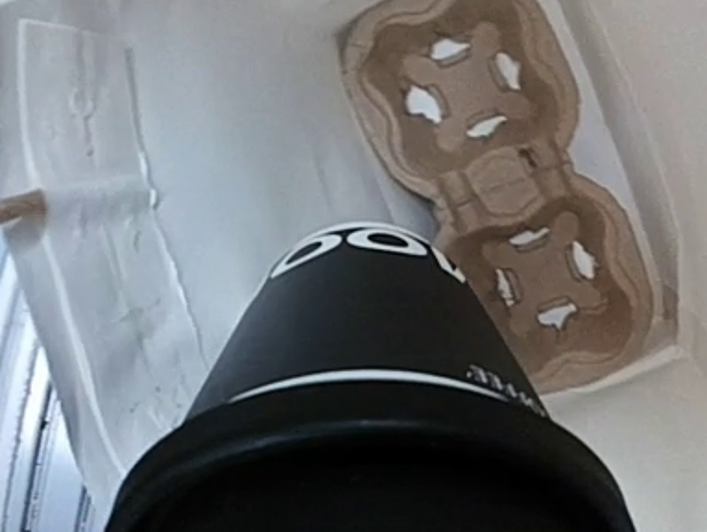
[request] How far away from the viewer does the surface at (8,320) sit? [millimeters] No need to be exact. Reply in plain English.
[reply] Maybe 286 mm.
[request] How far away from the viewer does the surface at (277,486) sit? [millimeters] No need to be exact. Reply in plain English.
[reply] Maybe 73 mm.
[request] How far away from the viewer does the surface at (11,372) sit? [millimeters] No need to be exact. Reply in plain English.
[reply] Maybe 285 mm.
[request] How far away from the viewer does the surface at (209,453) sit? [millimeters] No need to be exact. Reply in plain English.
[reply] Maybe 74 mm.
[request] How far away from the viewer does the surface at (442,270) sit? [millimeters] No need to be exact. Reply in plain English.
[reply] Maybe 147 mm.
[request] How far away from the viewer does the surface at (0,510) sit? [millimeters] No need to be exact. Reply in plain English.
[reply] Maybe 278 mm.
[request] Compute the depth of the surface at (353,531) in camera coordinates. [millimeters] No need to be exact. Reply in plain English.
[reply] It's 66 mm away.
